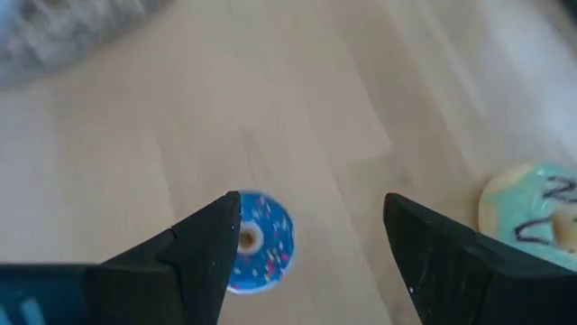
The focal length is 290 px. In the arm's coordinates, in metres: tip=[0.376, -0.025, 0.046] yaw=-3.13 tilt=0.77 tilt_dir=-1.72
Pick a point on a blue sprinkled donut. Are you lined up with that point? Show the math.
Blue sprinkled donut: pixel (257, 241)
Going straight down, the gripper lands at: (294, 231)
Error right in the image ≈ -0.018 m
Error up in the image ≈ -0.006 m
Image right, in the arm's axes = (cos(yaw), sin(yaw)) = (cos(-3.13), sin(-3.13)) = (-1.000, -0.012)
Image up, in the arm's axes = (-sin(yaw), cos(yaw)) = (0.012, -1.000)
Move = error right × image right + error up × image up = -0.018 × (-1.000, -0.012) + (-0.006) × (0.012, -1.000) = (0.018, 0.006) m
Goal = tip + move = (0.376, -0.025) + (0.018, 0.006) = (0.394, -0.019) m
Distance to move = √(0.018² + 0.006²) = 0.019 m
Lined up (within 0.02 m)? 0.019 < 0.02, so yes
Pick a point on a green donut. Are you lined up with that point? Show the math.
Green donut: pixel (532, 212)
Going straight down, the gripper lands at: (294, 231)
Error right in the image ≈ 0.136 m
Error up in the image ≈ 0.012 m
Image right, in the arm's axes = (cos(yaw), sin(yaw)) = (cos(-3.13), sin(-3.13)) = (-1.000, -0.012)
Image up, in the arm's axes = (-sin(yaw), cos(yaw)) = (0.012, -1.000)
Move = error right × image right + error up × image up = 0.136 × (-1.000, -0.012) + 0.012 × (0.012, -1.000) = (-0.136, -0.014) m
Goal = tip + move = (0.376, -0.025) + (-0.136, -0.014) = (0.240, -0.039) m
Distance to move = √((-0.136)² + (-0.014)²) = 0.137 m
Lined up (within 0.02 m)? 0.137 ≥ 0.02, so no
